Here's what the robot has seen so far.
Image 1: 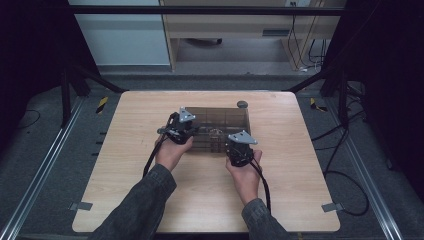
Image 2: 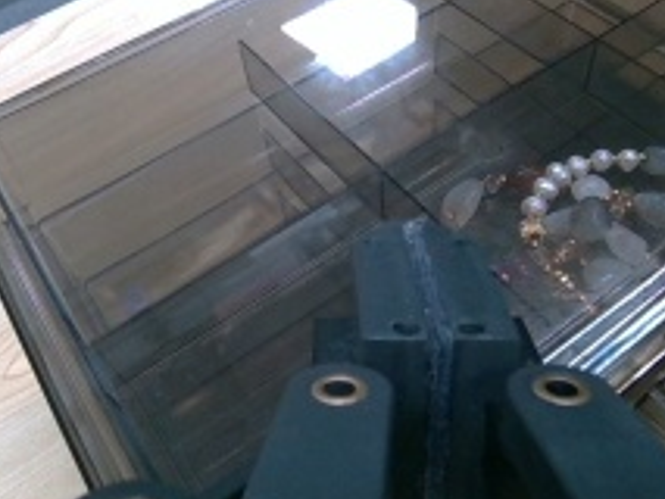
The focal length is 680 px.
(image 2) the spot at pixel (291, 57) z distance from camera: 20 centimeters
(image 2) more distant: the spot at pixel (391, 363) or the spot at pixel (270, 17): The spot at pixel (270, 17)
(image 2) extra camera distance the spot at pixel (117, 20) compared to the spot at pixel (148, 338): 12 centimeters
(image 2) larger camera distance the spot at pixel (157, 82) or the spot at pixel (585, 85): The spot at pixel (585, 85)
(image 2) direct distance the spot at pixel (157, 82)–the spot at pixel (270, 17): 4 centimeters
